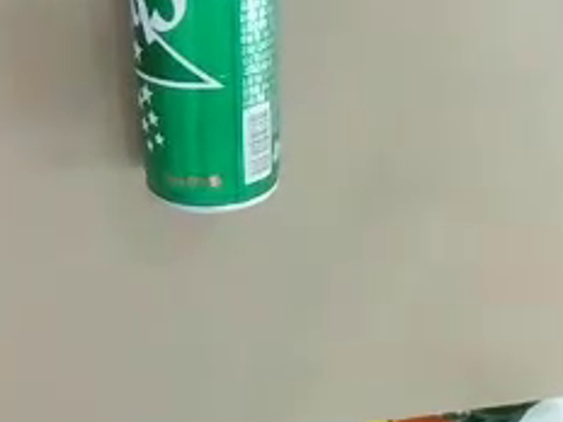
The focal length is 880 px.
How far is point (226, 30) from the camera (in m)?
0.28
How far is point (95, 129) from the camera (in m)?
0.34
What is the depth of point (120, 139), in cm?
34.8
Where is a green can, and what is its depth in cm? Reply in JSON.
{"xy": [202, 18], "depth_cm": 27.8}
